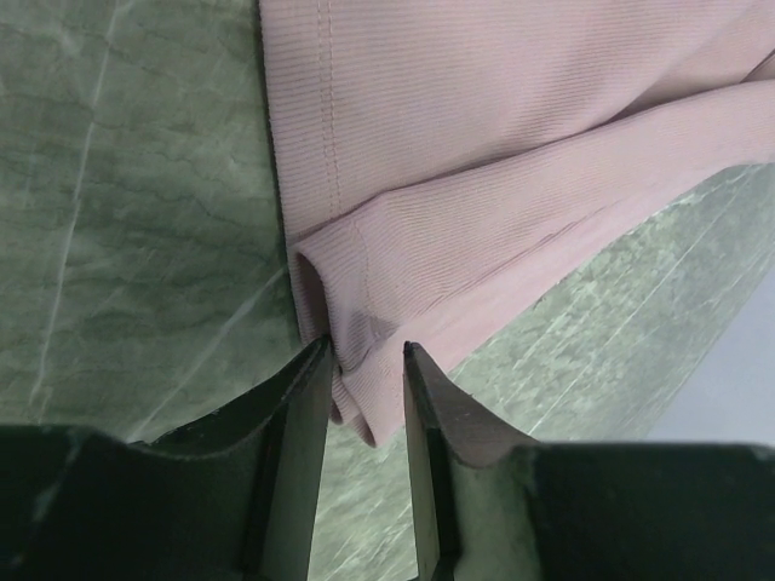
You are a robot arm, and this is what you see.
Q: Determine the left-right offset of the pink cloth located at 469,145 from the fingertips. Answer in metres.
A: Right by 0.03 m
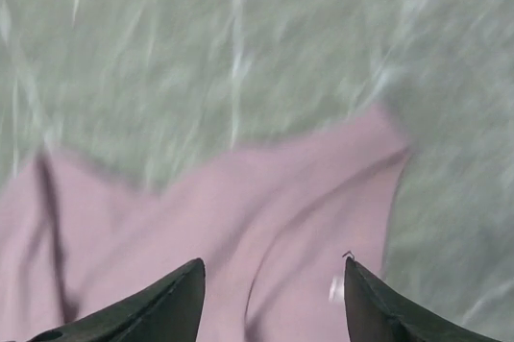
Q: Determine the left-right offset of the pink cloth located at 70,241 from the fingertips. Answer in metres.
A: Left by 0.18 m
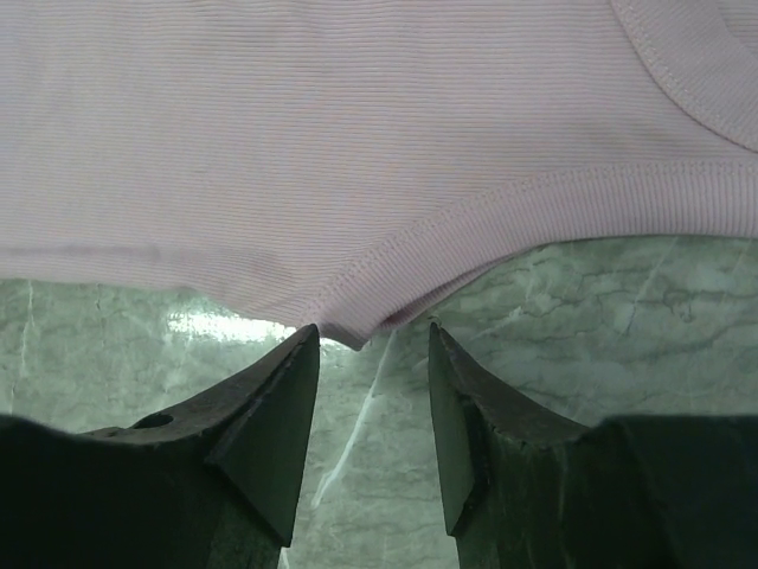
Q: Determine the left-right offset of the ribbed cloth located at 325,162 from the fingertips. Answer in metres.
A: Left by 0.02 m
